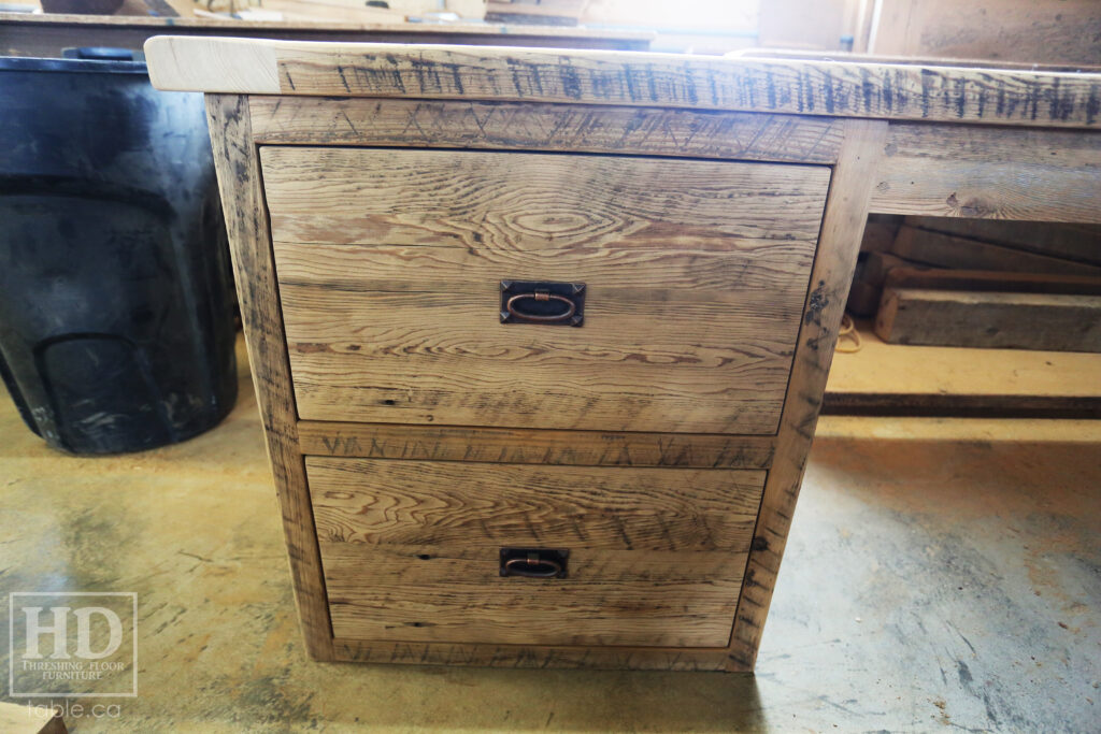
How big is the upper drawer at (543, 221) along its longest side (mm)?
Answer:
Around 417 mm.
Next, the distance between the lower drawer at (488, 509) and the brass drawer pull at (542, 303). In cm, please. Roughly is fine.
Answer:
Around 21 cm.
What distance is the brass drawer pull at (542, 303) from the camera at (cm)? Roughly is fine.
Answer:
Around 55 cm.
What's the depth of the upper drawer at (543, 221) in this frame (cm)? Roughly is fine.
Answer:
Around 52 cm.
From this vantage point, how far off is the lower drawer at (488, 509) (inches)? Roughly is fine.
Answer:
Around 25 in.
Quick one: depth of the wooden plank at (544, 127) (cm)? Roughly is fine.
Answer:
Around 50 cm.
